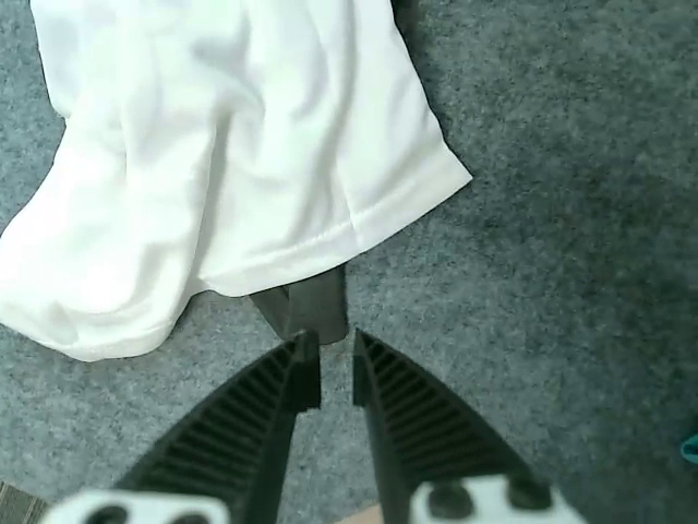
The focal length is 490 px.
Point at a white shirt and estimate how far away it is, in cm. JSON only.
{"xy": [218, 153], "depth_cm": 21.0}
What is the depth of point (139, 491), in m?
0.078
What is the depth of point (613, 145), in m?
0.237
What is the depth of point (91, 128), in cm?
21.3
